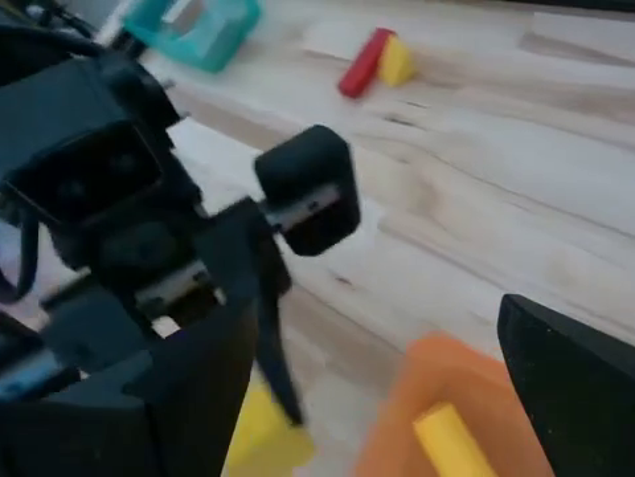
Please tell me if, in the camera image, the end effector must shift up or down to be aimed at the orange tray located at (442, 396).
down
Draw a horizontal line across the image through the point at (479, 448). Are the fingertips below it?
no
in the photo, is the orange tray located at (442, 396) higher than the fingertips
no
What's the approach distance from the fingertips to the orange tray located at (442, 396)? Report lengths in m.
~0.147 m
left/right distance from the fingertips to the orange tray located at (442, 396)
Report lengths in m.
right 0.061 m
